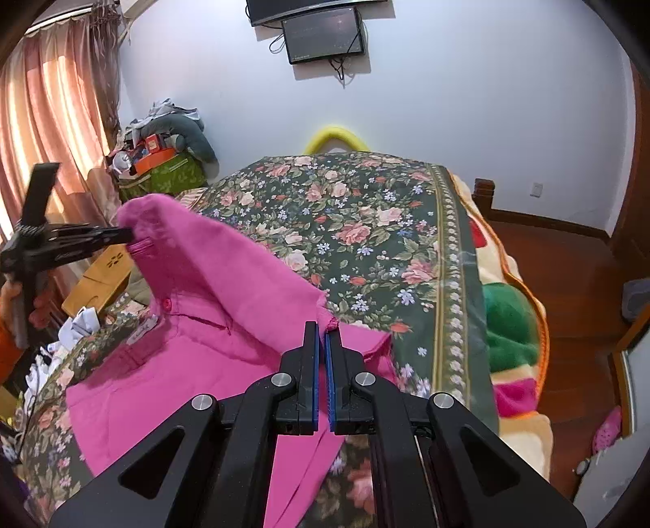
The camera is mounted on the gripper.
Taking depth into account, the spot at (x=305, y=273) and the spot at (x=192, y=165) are 63 inches apart.
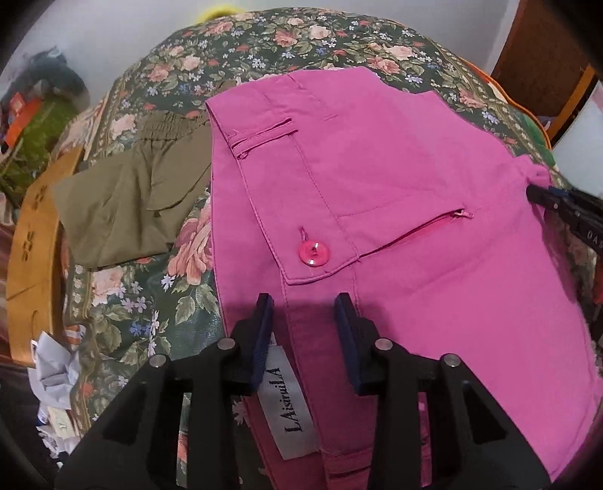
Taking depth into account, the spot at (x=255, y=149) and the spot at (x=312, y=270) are 4 inches apart.
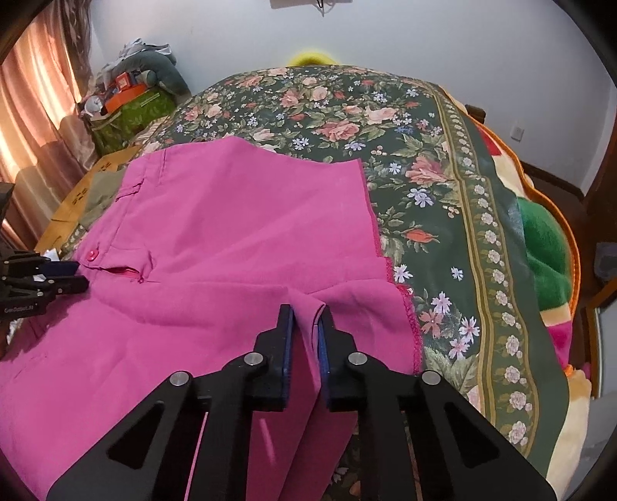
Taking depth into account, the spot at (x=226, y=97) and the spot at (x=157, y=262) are 20 inches apart.
